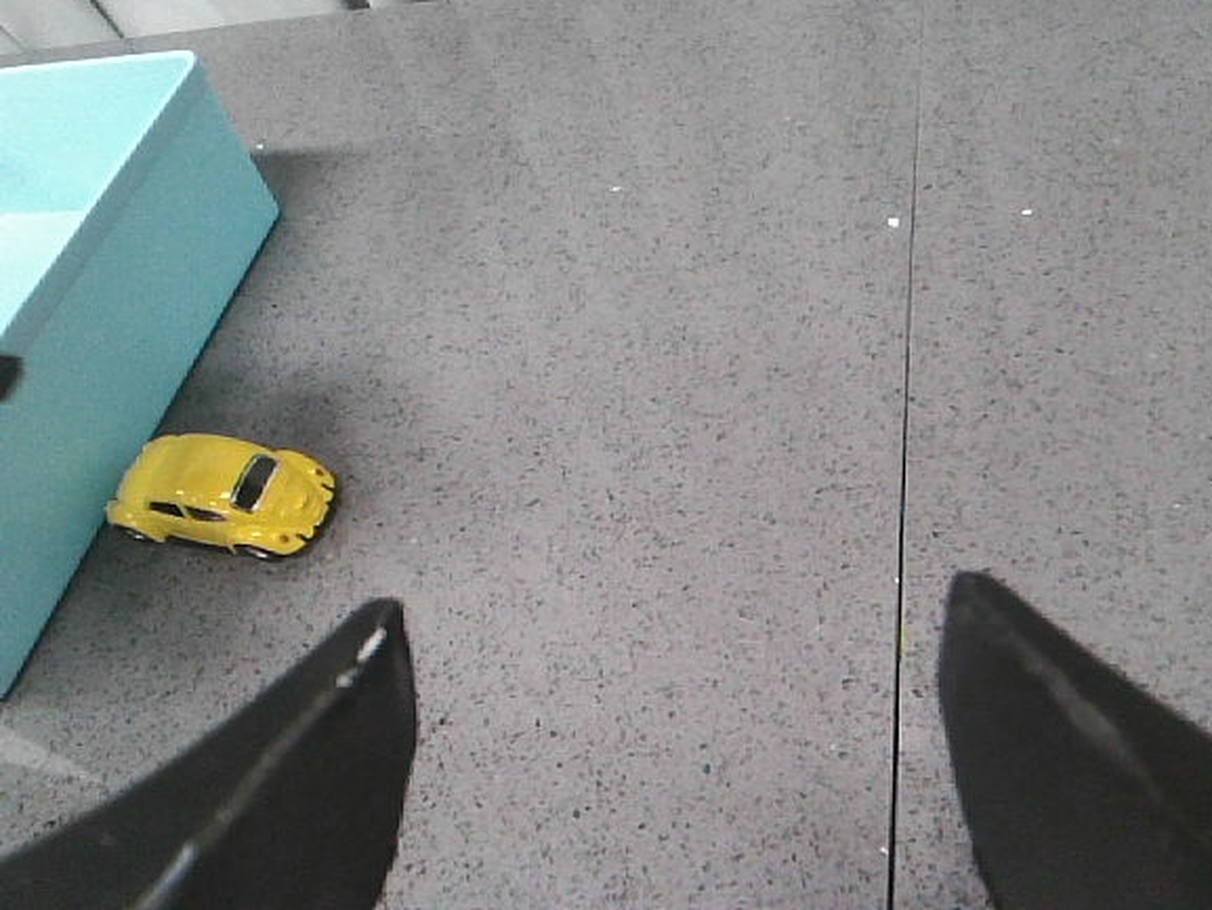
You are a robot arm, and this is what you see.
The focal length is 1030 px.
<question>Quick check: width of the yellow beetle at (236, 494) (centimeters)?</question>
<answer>4.5 centimeters</answer>
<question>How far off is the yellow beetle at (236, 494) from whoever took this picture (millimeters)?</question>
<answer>429 millimeters</answer>
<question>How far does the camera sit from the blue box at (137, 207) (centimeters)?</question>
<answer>48.1 centimeters</answer>
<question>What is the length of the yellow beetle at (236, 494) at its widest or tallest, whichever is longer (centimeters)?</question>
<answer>9.3 centimeters</answer>
